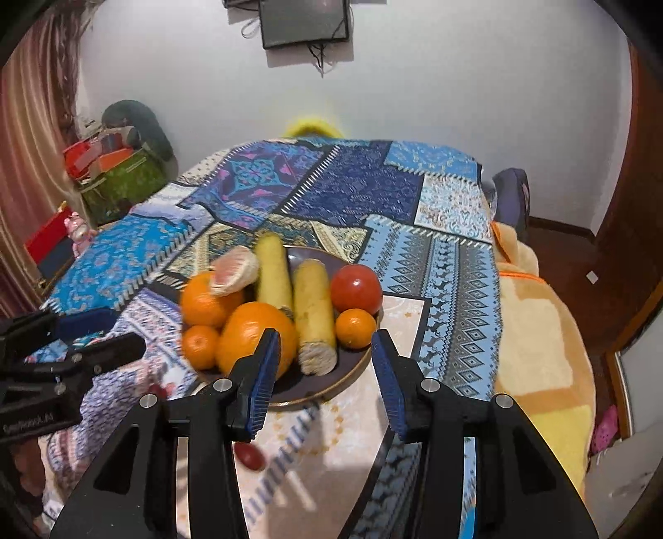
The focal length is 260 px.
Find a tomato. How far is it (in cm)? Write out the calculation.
Location: (355, 287)
Endpoints: (330, 289), (381, 289)
Apparent size = 381 - 330 = 51 px
Actual size: about 4.4 cm
Depth = focal length * actual size / apparent size = 260 * 4.4 / 51 = 22.4 cm
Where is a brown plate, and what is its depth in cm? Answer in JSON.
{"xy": [295, 390], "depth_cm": 18.5}
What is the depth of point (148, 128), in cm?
103.4
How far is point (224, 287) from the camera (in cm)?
19.4
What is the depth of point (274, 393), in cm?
18.3
